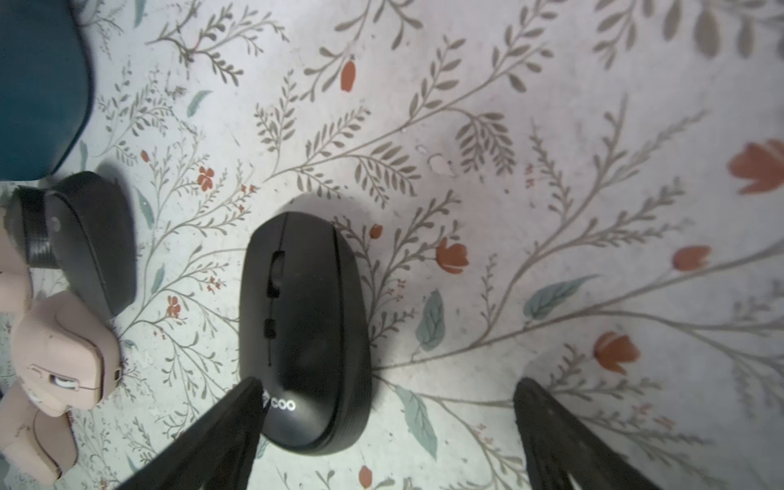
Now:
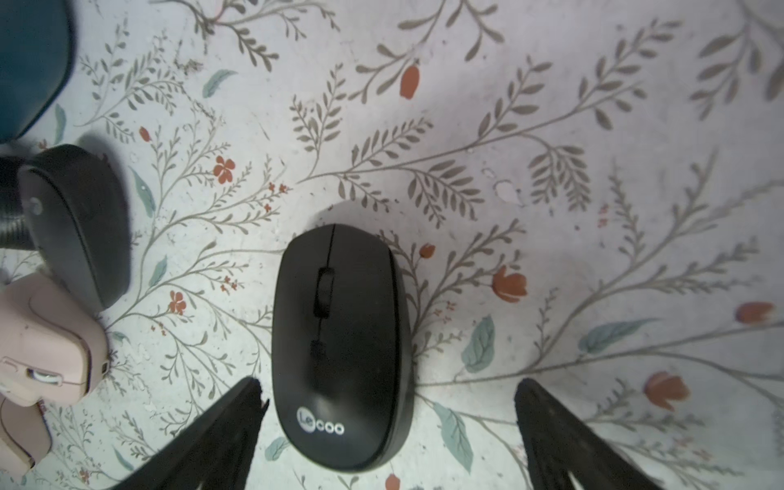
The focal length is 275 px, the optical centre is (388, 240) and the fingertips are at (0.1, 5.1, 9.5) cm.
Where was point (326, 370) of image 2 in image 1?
[277, 347]
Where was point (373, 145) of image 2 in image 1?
[322, 138]
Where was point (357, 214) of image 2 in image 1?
[313, 204]
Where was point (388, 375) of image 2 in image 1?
[334, 349]
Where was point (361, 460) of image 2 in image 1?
[313, 438]
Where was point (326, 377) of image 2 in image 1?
[277, 354]
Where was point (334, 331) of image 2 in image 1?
[283, 309]
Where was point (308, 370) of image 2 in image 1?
[264, 350]
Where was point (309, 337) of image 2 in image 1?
[263, 318]
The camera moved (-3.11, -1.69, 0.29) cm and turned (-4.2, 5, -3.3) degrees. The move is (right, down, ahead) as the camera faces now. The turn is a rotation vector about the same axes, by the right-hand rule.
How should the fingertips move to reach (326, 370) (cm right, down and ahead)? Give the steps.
In image 1: (277, 347)
Lens distortion: small
With the camera's turn undone = (277, 347) rotated by (4.2, -5, 3.3) degrees = (246, 321)
Shift in x = 246 − 326 = -80 px
Pixels from centre = 246 − 388 = -142 px
Depth = (focal length × move right − pixels from centre × move ahead) / shift = (275 × (-3.11) − (-142) × 0.29) / (-80) = (-855.25 − (-41.18)) / (-80) = -814.07 / (-80) = 10.2 cm
Right of the camera ≈ -2.3 cm
Down from the camera ≈ 4.5 cm
From the fingertips = (right, down, depth) − fingertips = (-2.3, 4.5, 10.2) − (0.1, 5.1, 9.5) = (-2.4, -0.6, 0.7) cm
Is that point where the fingertips would close? maybe
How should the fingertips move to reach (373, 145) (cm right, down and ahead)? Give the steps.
In image 1: (322, 138)
Lens distortion: small
With the camera's turn undone = (322, 138) rotated by (4.2, -5, 3.3) degrees = (300, 107)
Shift in x = 300 − 373 = -73 px
Pixels from centre = 300 − 388 = -88 px
Depth = (focal length × move right − pixels from centre × move ahead) / shift = (275 × (-3.11) − (-88) × 0.29) / (-73) = (-855.25 − (-25.52)) / (-73) = -829.73 / (-73) = 11.4 cm
Right of the camera ≈ -0.6 cm
Down from the camera ≈ -3.7 cm
From the fingertips = (right, down, depth) − fingertips = (-0.6, -3.7, 11.4) − (0.1, 5.1, 9.5) = (-0.7, -8.8, 1.9) cm
Is that point where the fingertips would close? no
